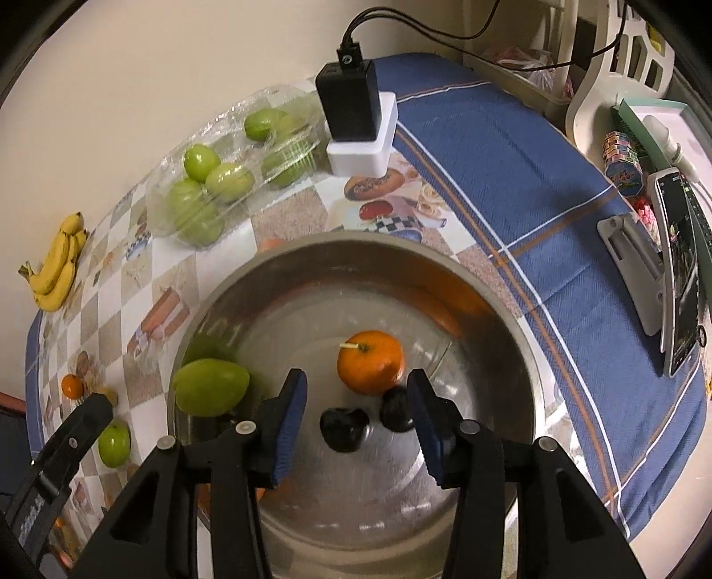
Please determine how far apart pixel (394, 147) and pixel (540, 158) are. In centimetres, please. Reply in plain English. distance from pixel (394, 147) to pixel (540, 158) is roughly 14.9 cm
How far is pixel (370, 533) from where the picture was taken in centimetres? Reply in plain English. The picture puts pixel (370, 533) at a depth of 13.1 cm.
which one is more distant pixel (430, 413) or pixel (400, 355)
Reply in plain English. Between pixel (430, 413) and pixel (400, 355), the more distant from the lens is pixel (400, 355).
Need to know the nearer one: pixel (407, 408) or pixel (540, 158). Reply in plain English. Pixel (407, 408) and pixel (540, 158) differ in depth, and the closer of them is pixel (407, 408).
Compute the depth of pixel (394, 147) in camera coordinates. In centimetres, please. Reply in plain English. The estimated depth of pixel (394, 147) from the camera is 22.8 cm.
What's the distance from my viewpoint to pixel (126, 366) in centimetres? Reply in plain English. Relative to the camera, pixel (126, 366) sits at a depth of 20.8 cm.
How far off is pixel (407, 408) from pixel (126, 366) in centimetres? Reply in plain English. A straight line from pixel (126, 366) to pixel (407, 408) would be 27.9 cm long.
